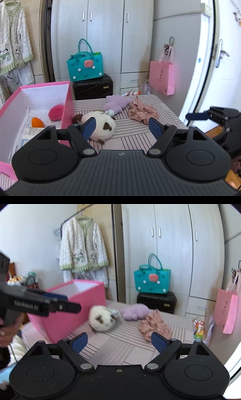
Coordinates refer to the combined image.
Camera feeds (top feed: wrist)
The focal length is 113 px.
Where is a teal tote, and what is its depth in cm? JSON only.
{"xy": [85, 66], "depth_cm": 87.0}
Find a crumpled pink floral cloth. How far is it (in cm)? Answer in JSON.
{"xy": [141, 111], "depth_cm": 36.4}
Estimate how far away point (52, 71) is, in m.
1.084
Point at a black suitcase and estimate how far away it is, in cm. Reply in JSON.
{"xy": [93, 87], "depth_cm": 94.9}
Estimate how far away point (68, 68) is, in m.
0.836
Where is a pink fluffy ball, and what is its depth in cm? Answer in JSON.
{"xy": [55, 112], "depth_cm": 30.9}
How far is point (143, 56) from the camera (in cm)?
121.6
